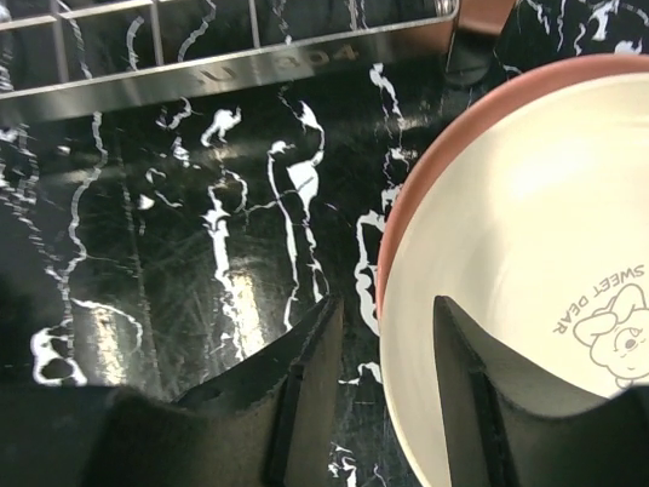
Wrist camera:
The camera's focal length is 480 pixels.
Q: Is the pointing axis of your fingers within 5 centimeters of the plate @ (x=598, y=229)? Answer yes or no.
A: no
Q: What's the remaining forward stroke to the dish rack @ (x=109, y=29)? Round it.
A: 15 centimeters in the pointing direction.
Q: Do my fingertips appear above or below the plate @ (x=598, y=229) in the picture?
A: In the picture, the fingertips are below the plate @ (x=598, y=229).
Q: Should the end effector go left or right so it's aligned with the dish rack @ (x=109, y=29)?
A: Left.
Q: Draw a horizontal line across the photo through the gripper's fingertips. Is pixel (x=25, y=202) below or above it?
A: Pixel (x=25, y=202) appears above the gripper's fingertips in the photo.
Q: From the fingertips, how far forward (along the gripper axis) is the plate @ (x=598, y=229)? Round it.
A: Estimated 5 centimeters.
